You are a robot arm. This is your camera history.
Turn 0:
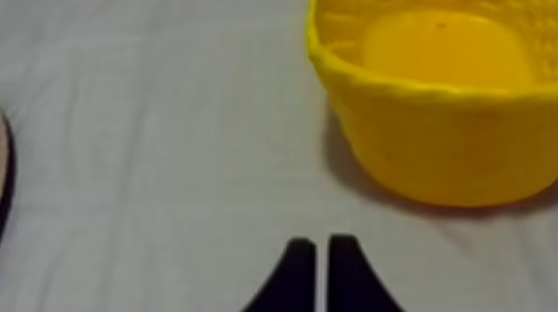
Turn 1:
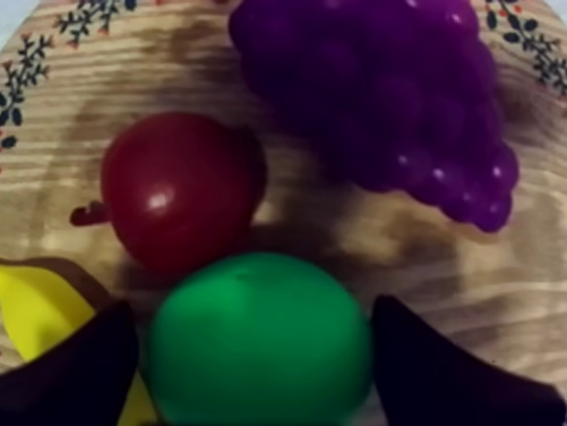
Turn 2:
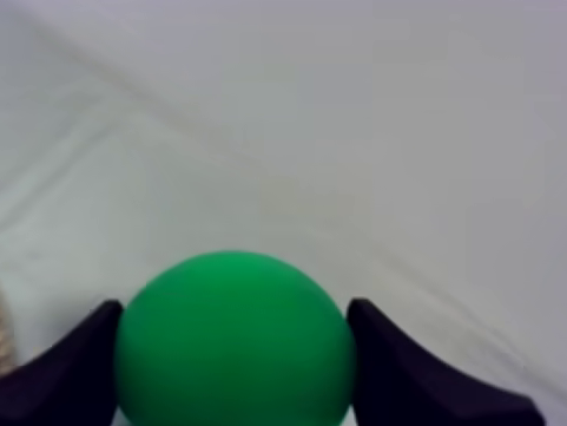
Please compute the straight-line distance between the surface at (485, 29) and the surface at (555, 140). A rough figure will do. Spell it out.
Fifteen centimetres.

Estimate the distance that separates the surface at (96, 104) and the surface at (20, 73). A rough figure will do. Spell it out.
Ten centimetres.

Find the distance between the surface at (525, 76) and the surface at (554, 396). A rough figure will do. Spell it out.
Forty-two centimetres.

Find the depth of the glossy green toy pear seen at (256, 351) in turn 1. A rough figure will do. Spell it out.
Ten centimetres.

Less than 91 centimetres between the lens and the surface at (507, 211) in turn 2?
Yes.

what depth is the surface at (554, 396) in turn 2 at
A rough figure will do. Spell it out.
Fifty-one centimetres.

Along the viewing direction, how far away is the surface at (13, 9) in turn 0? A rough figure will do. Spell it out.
Fifty centimetres.

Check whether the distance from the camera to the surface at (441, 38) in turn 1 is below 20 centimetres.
Yes.

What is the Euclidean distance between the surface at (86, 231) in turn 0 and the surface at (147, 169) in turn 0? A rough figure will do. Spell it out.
Six centimetres.

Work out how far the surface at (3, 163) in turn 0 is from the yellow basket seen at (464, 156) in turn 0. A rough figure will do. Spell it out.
Twenty-nine centimetres.

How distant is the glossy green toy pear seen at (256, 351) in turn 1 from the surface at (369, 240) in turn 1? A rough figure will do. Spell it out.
Seven centimetres.

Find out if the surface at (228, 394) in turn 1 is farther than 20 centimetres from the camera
No.

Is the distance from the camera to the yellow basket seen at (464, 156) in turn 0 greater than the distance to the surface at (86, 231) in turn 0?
No.

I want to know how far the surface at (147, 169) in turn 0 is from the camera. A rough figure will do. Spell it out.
Thirty-five centimetres.

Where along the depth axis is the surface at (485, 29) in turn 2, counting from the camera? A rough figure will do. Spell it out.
Forty-six centimetres.

